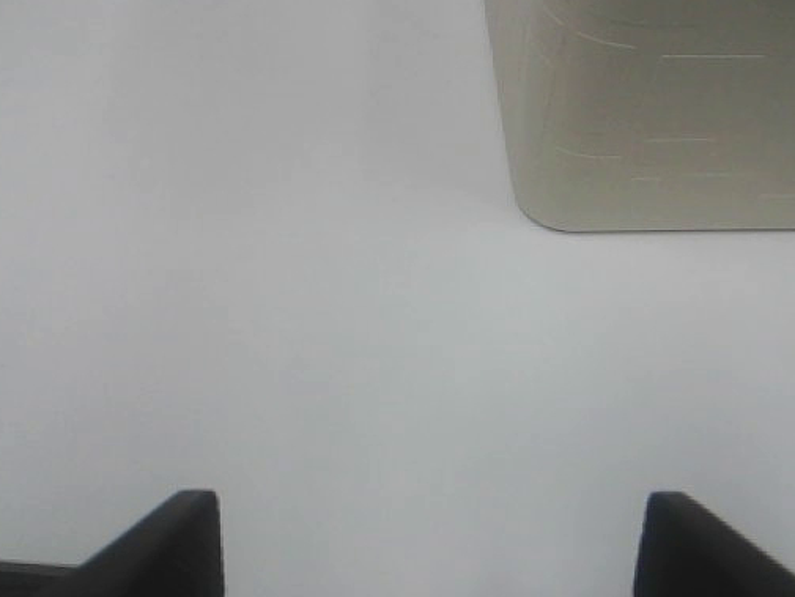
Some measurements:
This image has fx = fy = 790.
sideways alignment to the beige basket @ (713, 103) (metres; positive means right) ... +0.13
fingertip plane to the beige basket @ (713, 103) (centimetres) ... 27
